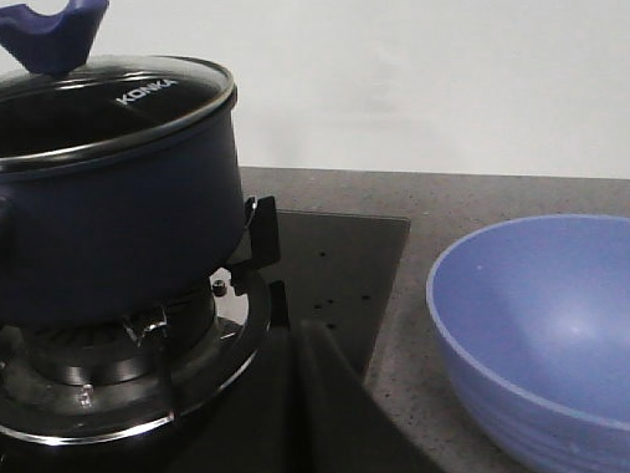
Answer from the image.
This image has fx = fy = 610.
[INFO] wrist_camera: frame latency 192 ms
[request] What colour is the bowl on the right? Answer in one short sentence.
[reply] The bowl is light blue.
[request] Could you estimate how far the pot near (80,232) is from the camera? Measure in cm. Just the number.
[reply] 25.6
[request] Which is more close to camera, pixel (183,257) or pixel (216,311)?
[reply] pixel (183,257)
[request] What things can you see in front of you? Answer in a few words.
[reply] A lidded pot, a stove, a bowl and a countertop
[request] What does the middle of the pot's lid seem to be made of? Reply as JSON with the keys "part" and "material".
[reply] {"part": "middle of the pot's lid", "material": "glass"}
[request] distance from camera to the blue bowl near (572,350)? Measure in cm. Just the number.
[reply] 32.9
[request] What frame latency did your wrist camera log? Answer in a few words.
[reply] 192 ms
